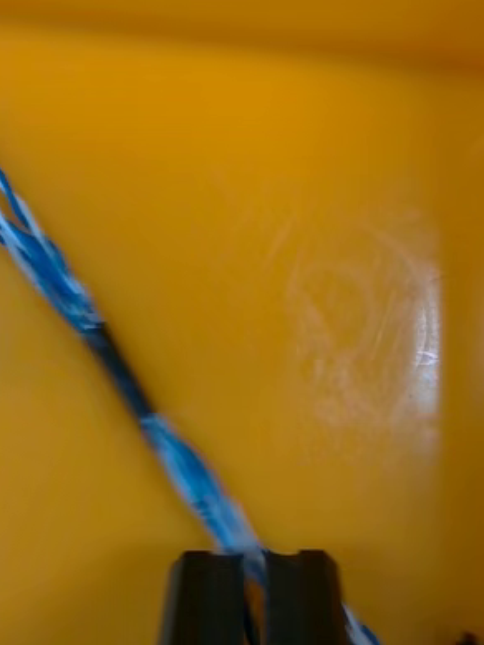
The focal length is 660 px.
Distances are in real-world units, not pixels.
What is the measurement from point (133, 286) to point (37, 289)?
17mm

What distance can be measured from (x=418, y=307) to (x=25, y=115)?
0.279ft

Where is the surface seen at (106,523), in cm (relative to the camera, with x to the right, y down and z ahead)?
(-2.3, 3.4, 11.8)

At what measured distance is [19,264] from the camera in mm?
120

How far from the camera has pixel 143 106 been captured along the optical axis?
0.414 ft

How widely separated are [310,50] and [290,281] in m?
0.048

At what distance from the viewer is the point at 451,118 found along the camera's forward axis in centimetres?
13.4

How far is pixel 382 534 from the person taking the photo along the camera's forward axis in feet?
0.404

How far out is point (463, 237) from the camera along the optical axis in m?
0.132

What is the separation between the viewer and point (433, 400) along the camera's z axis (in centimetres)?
12.7

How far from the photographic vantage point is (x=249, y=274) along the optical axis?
125mm

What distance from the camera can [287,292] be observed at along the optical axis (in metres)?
0.126

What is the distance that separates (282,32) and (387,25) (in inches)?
0.80

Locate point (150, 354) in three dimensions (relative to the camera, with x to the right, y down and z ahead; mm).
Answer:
(-17, 5, 121)

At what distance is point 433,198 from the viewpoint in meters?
0.132

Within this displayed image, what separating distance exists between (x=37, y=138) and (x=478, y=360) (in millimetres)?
96

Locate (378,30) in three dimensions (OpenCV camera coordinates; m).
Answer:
(0.027, -0.057, 0.121)
